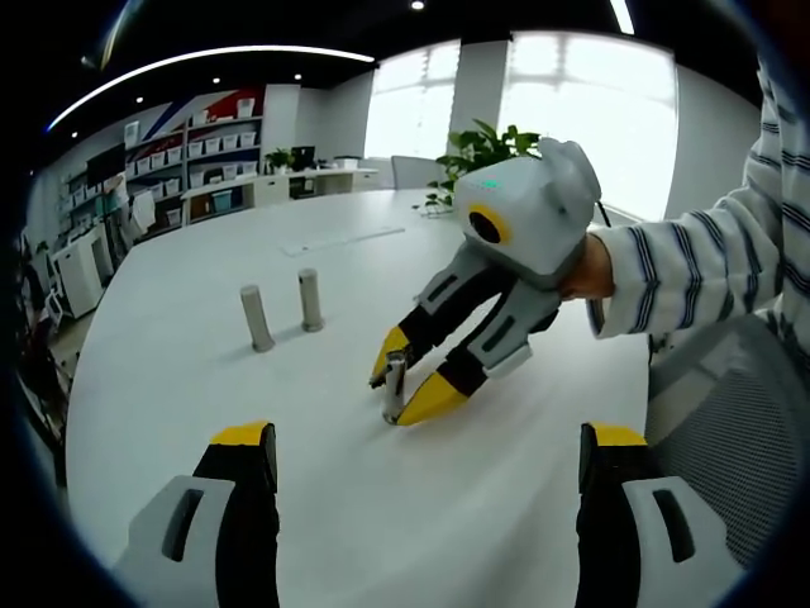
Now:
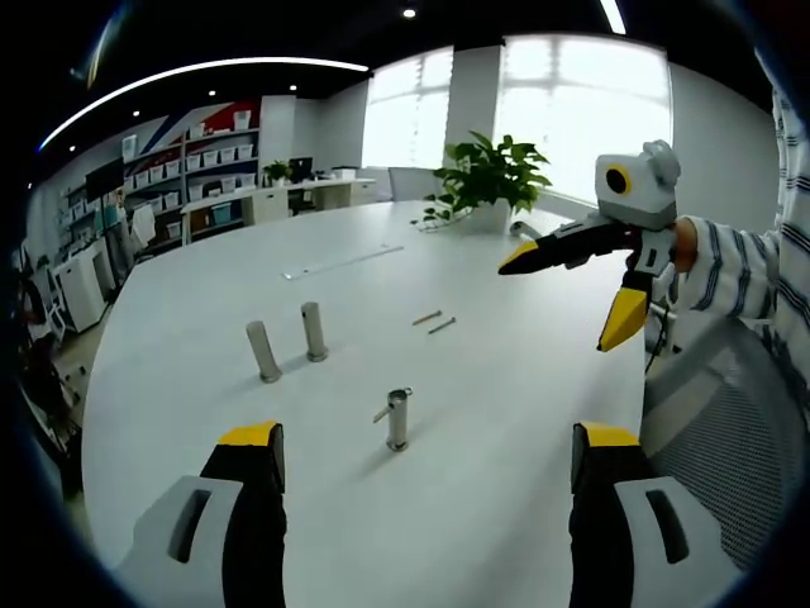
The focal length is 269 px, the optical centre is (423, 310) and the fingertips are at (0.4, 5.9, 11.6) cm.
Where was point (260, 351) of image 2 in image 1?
[254, 320]
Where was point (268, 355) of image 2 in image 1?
[262, 324]
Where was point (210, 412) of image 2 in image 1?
[201, 382]
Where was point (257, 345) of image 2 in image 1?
[251, 312]
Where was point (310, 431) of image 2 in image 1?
[302, 400]
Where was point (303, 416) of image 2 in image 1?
[295, 385]
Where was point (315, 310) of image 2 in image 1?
[313, 279]
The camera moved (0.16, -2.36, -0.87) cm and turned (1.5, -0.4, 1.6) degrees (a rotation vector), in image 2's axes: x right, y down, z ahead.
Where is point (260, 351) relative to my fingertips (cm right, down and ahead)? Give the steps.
In image 1: (254, 320)
Lens distortion: too large to triangulate
Depth ≈ 22.5 cm
Right of the camera ≈ -15.9 cm
Down from the camera ≈ 4.0 cm
Offset = (right, down, depth) - fingertips = (-15.9, 4.0, 22.5) - (0.4, 5.9, 11.6) = (-16.3, -1.9, 10.9) cm
Between the fingers? no
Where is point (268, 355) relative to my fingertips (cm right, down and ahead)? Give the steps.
In image 1: (262, 324)
Lens distortion: too large to triangulate
Depth ≈ 23.4 cm
Right of the camera ≈ -15.5 cm
Down from the camera ≈ 4.5 cm
Offset = (right, down, depth) - fingertips = (-15.5, 4.5, 23.4) - (0.4, 5.9, 11.6) = (-15.9, -1.4, 11.8) cm
Between the fingers? no
